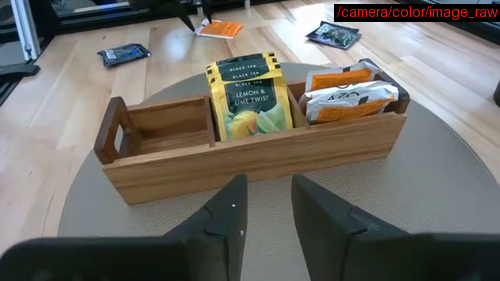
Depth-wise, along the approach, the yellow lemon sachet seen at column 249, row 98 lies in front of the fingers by 0.128 meters.
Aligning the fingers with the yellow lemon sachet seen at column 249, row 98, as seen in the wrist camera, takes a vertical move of 0.013 meters up.
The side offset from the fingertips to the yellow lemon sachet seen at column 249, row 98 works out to 0.009 meters to the left.
